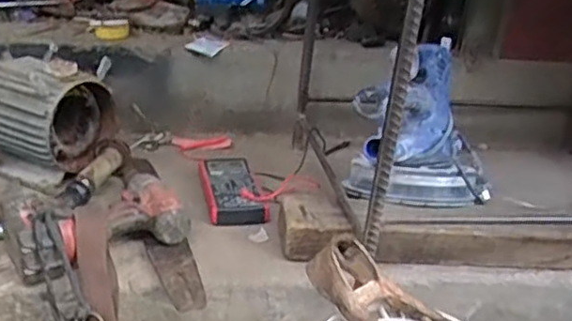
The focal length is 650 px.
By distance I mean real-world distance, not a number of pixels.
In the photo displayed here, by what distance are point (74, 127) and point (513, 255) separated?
760 mm

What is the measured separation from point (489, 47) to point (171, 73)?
691mm

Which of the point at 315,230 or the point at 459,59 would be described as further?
the point at 459,59

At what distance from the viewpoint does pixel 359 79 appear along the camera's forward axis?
1.35 m

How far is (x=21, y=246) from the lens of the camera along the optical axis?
79.3 centimetres

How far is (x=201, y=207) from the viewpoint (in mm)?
1070

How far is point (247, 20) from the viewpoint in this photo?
1471 millimetres

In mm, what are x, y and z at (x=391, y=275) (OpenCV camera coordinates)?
(150, 164, 904)

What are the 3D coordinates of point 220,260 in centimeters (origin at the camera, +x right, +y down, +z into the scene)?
(-9.1, 14.0, 89.1)

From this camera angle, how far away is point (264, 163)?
1.38m

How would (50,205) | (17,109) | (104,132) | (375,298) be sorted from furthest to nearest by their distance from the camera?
(104,132), (17,109), (50,205), (375,298)

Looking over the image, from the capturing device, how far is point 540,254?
939mm

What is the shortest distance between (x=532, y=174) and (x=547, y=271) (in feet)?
1.37

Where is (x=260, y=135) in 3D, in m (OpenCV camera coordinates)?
(-0.053, -0.050, 1.376)

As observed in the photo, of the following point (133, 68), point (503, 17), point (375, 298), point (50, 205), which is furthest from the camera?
point (503, 17)

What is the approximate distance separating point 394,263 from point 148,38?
2.382 ft

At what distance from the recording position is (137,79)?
4.270ft

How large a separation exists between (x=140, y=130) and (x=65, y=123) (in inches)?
7.94

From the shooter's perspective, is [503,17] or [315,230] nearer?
[315,230]

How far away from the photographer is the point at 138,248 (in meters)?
0.92

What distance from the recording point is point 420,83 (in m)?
1.06

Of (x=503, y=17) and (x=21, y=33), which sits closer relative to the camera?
(x=21, y=33)

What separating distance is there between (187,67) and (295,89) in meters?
0.23
